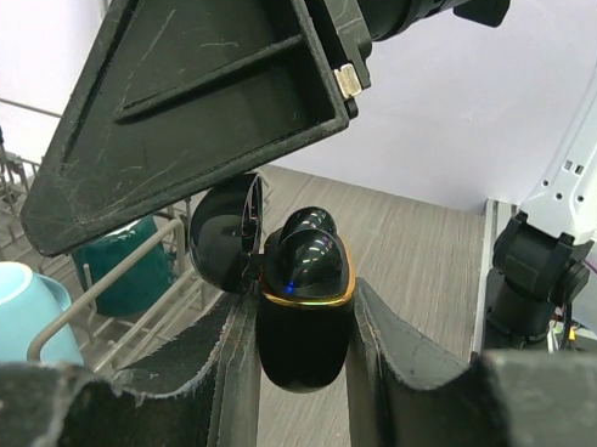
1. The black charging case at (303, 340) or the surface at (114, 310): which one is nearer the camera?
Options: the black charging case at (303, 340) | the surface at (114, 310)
the black charging case at (303, 340)
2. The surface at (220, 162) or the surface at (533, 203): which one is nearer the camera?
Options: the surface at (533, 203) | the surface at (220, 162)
the surface at (220, 162)
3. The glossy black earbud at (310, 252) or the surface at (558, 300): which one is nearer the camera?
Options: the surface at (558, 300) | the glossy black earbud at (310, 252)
the glossy black earbud at (310, 252)
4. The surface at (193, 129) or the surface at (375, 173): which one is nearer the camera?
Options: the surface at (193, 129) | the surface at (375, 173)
the surface at (193, 129)
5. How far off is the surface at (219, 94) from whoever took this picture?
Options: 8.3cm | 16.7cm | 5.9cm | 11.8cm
11.8cm
